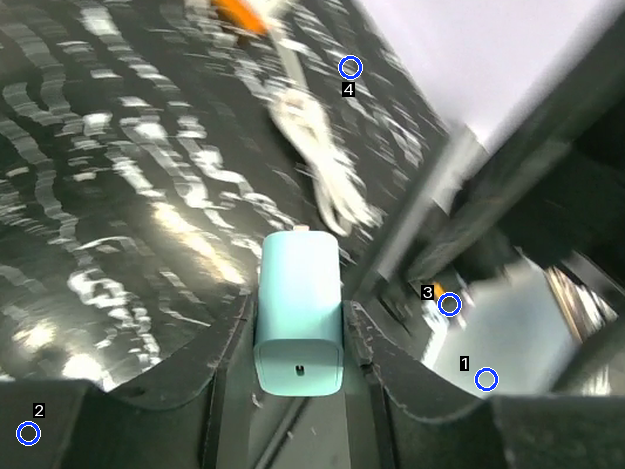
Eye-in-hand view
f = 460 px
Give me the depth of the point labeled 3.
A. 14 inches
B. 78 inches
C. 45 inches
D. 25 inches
D
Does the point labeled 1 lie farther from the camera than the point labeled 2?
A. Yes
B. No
A
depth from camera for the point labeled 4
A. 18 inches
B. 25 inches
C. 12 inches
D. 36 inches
B
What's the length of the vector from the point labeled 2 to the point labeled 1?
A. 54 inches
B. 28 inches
B
